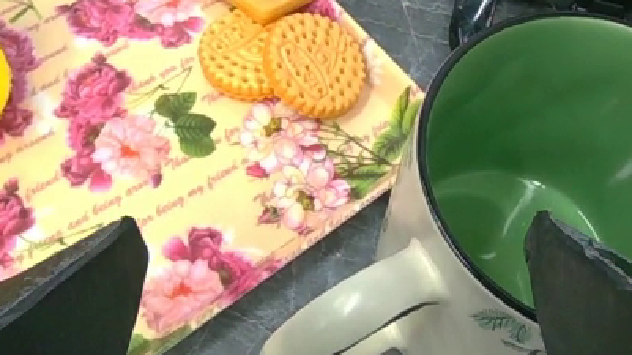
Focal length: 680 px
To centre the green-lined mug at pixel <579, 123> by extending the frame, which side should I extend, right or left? right
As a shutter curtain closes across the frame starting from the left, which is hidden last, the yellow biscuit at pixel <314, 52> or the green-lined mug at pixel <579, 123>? the green-lined mug
